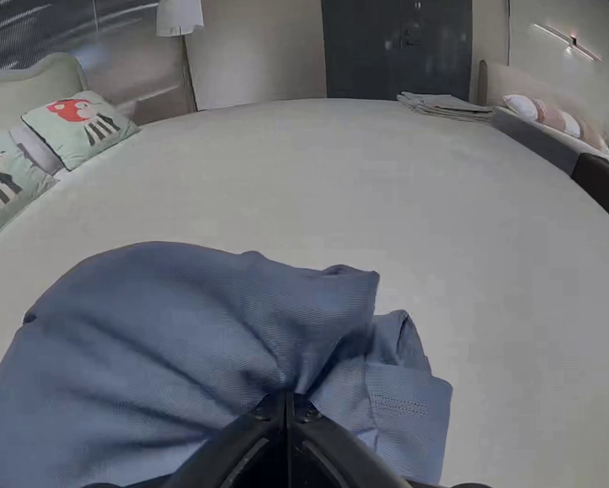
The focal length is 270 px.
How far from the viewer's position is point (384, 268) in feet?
0.64

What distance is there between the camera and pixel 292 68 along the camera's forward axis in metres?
2.27

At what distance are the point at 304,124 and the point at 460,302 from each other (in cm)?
55.7

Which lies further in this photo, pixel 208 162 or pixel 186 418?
pixel 208 162

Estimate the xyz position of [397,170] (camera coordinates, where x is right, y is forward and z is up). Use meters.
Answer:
(0.128, 0.350, 0.104)

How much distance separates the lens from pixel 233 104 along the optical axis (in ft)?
8.19

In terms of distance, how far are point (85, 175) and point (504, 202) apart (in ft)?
2.98

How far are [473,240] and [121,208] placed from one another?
439 mm

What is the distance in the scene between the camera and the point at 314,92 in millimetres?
2402

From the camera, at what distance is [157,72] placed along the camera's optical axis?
5.910 feet

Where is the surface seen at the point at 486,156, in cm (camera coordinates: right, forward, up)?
(35.7, 43.8, 18.5)

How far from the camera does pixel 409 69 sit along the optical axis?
214.7cm

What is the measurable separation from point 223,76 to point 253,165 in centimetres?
260.5

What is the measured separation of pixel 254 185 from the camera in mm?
325

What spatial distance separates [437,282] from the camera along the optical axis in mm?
182

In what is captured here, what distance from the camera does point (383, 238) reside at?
0.23 m

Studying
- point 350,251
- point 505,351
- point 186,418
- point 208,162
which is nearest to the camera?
point 186,418

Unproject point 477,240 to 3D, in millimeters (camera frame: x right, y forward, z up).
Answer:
(164, 222, 9)

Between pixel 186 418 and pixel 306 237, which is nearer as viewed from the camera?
pixel 186 418

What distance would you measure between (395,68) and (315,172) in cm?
259.0

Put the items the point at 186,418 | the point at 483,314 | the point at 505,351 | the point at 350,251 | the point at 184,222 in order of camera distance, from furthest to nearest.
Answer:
the point at 184,222, the point at 350,251, the point at 483,314, the point at 505,351, the point at 186,418

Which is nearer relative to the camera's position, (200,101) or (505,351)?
(505,351)

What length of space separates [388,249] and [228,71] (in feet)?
9.29
